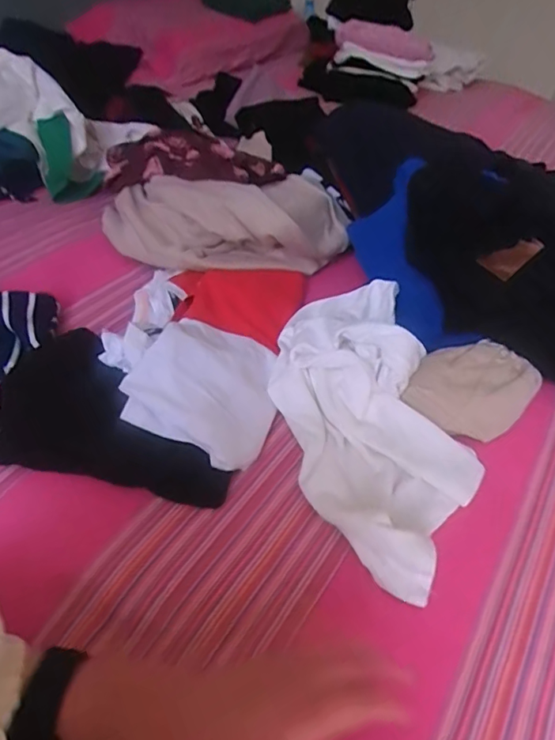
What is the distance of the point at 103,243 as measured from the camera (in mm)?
839

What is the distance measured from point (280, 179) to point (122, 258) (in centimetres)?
29.5

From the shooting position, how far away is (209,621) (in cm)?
42.8

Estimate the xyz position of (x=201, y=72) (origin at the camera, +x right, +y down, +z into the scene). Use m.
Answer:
(-0.214, -0.846, 1.493)

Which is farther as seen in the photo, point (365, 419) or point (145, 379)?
point (365, 419)

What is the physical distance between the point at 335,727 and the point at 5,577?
0.31 m

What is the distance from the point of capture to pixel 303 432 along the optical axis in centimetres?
56.8

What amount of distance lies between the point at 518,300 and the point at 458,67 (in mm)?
1343

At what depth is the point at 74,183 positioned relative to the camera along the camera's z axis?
910 mm

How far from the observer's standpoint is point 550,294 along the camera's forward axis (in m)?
0.61

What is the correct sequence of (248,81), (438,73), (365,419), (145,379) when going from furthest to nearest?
(438,73) → (248,81) → (365,419) → (145,379)

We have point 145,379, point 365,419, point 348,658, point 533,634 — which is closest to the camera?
point 348,658

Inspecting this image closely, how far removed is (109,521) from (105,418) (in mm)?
123

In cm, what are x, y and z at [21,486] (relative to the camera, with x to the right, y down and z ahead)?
(-24.1, 11.0, 49.5)

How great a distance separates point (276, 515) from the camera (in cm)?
50.0

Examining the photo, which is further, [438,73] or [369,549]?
[438,73]

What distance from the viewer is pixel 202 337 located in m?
0.58

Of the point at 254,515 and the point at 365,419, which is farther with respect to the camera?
the point at 365,419

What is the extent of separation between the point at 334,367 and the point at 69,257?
19.06 inches

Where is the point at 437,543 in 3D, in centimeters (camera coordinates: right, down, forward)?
(14.8, 16.0, 48.6)

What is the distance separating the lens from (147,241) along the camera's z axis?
79.9 cm

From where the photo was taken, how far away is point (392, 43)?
1.43m

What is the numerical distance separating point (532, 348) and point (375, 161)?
434 millimetres
